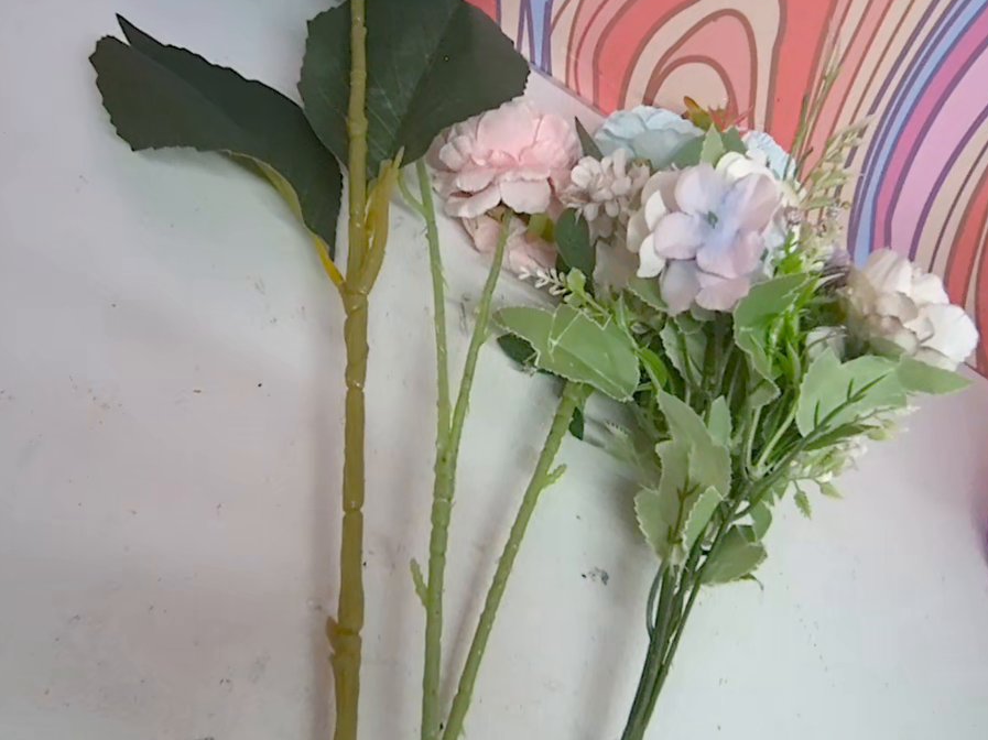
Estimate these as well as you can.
**In a NumPy image array indexed as img[row, col] with row 0 at the top, is the row index of the rose at 902,315 smaller than that of the pink bloom at 506,154?**
No.

**Scanning this photo from top to bottom, which do you reach first, the rose at 902,315 or the pink bloom at 506,154?**
The pink bloom.

**If a push sent the rose at 902,315 sliding away from the pink bloom at 506,154, which direction would it head from the camera's viewpoint, left or right?**
Right.

**If a laser dot intended for the pink bloom at 506,154 fell on the rose at 902,315, would the dot be off to the left or right of where it should be?**
Right.

